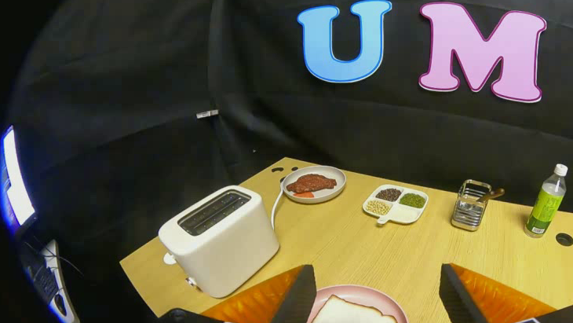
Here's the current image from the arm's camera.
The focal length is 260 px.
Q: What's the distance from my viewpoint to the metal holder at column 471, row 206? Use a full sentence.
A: The range from the camera to the metal holder at column 471, row 206 is 18.1 inches.
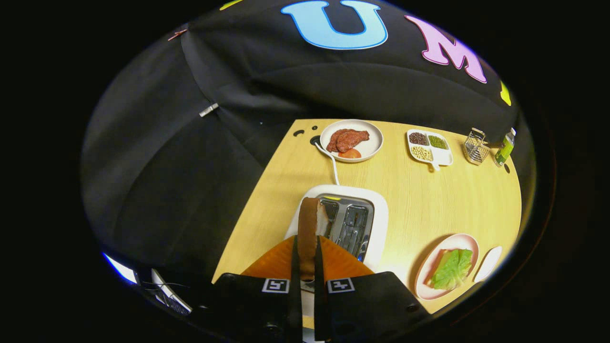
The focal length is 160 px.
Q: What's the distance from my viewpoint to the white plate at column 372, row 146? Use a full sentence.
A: The range from the camera to the white plate at column 372, row 146 is 18.1 inches.
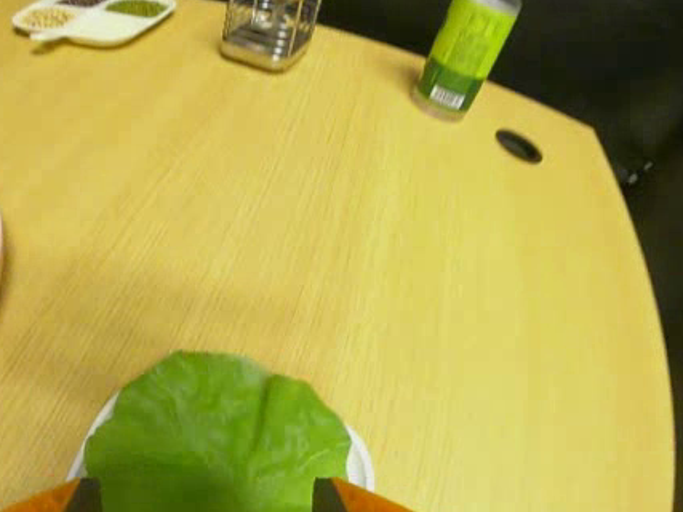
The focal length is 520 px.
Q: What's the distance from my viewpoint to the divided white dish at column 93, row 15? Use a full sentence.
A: The range from the camera to the divided white dish at column 93, row 15 is 18.7 inches.
